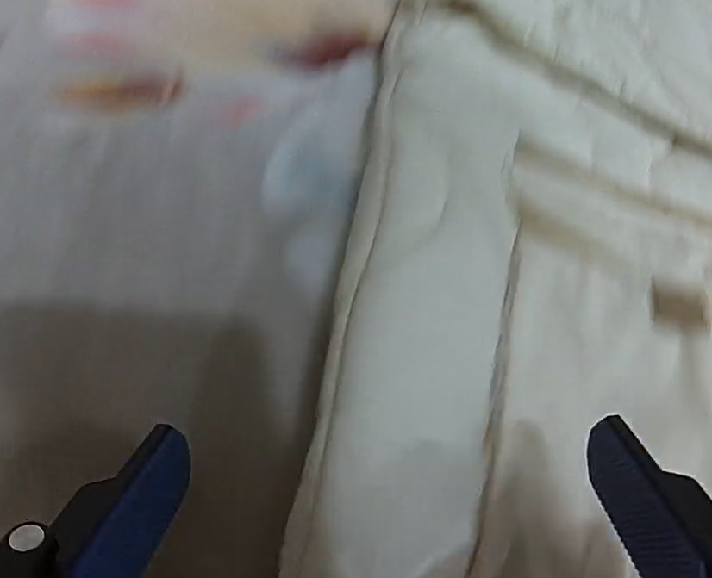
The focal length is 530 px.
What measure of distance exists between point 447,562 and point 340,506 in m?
0.031

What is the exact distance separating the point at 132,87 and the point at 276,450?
0.136 metres

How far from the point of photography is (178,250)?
0.143m

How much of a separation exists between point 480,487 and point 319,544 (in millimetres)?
46

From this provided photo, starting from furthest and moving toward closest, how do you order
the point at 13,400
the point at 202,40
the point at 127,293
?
the point at 202,40
the point at 127,293
the point at 13,400

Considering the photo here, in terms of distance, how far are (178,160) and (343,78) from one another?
0.083 metres

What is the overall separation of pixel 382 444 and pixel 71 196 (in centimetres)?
11.3

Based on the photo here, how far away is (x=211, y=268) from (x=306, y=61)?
110 mm

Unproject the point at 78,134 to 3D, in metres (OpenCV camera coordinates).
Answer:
(-0.092, -0.050, 0.152)

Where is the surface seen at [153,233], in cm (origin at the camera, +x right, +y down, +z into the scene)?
(-5.7, -1.6, 14.3)

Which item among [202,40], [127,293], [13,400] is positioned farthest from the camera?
[202,40]

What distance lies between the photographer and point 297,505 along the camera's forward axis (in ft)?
0.381

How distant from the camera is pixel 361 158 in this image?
0.604ft

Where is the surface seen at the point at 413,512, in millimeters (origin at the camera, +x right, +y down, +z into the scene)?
(14, 55, 123)

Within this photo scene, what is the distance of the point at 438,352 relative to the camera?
149 millimetres

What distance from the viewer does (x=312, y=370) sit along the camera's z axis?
136 mm

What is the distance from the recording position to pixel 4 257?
4.86 inches

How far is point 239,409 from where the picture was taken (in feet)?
0.408

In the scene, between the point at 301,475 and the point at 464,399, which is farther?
the point at 464,399

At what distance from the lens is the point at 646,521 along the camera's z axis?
0.265 feet

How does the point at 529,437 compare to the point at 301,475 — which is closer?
the point at 301,475

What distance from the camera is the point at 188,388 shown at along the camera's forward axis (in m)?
0.123
